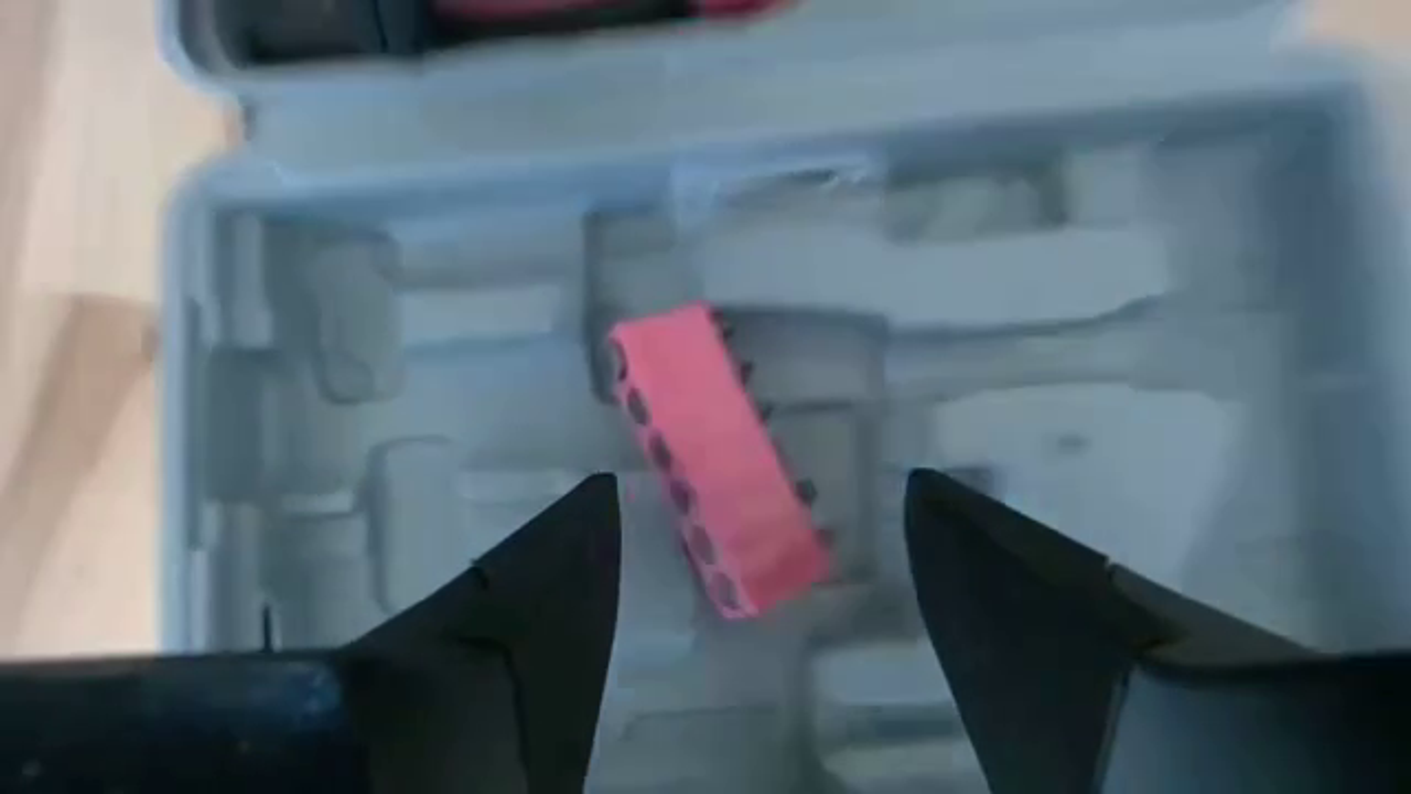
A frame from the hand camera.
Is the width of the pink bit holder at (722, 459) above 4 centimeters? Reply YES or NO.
NO.
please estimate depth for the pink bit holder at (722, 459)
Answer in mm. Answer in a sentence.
From the lens, the pink bit holder at (722, 459) is about 110 millimeters away.
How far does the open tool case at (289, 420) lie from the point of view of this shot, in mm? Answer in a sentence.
From the lens, the open tool case at (289, 420) is about 126 millimeters away.
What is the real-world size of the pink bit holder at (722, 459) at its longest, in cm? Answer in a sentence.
At full length, the pink bit holder at (722, 459) measures close to 4.8 centimeters.
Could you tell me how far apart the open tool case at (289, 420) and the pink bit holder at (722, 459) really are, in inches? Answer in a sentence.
The distance from the open tool case at (289, 420) to the pink bit holder at (722, 459) is 3.1 inches.
